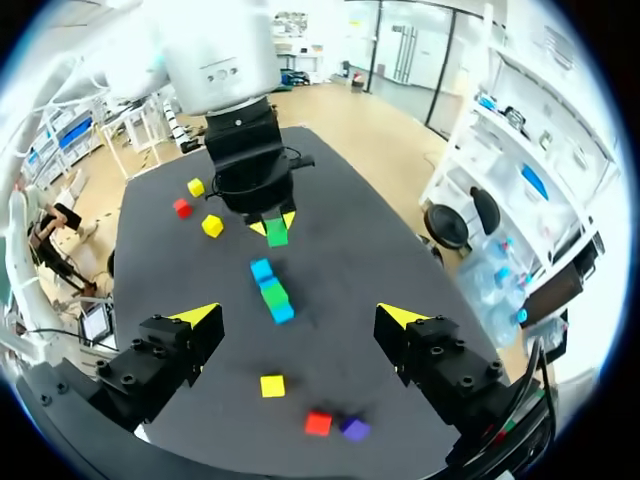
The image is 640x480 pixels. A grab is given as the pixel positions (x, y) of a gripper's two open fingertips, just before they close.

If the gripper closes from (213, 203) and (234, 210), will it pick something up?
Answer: No

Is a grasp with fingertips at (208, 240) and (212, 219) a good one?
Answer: Yes

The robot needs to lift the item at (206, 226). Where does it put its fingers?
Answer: [[206, 240], [224, 220]]

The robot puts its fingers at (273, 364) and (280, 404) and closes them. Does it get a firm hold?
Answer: Yes

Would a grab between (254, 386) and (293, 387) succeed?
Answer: Yes

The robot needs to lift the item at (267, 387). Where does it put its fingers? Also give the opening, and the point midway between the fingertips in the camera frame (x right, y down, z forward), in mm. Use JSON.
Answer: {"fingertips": [[256, 385], [292, 383]], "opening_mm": 53, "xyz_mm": [-46, 226, 251]}

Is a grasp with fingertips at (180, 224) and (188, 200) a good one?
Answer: Yes

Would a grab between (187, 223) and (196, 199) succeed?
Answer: No

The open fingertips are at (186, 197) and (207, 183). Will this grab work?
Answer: Yes

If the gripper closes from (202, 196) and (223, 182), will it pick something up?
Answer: No

